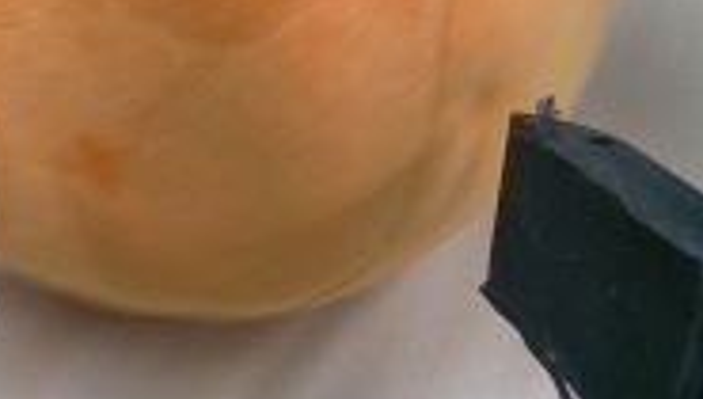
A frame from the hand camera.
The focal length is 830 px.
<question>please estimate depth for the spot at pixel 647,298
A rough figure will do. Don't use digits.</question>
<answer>Eight centimetres.</answer>
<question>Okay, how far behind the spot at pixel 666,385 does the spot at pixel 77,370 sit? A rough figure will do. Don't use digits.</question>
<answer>Eight centimetres.</answer>
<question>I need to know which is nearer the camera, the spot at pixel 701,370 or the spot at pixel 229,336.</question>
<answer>The spot at pixel 701,370.</answer>
